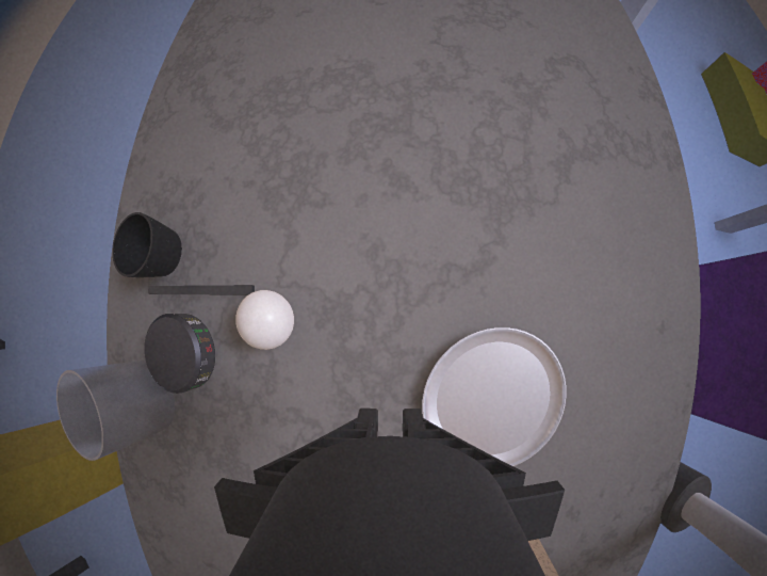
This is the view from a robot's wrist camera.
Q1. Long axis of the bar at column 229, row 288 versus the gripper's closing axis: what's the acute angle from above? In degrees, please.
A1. 0°

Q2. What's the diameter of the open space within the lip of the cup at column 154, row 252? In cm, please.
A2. 6.5 cm

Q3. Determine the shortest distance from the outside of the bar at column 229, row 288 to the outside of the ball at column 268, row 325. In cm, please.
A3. 1.4 cm

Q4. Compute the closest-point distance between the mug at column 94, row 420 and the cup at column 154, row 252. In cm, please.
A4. 9.8 cm

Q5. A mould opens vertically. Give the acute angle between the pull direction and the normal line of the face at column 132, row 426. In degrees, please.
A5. 90°

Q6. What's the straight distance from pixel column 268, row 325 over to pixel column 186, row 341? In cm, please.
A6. 10.5 cm

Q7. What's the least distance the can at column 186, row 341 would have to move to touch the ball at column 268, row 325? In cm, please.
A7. 5.2 cm

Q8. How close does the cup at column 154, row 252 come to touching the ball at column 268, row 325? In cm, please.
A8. 11.3 cm

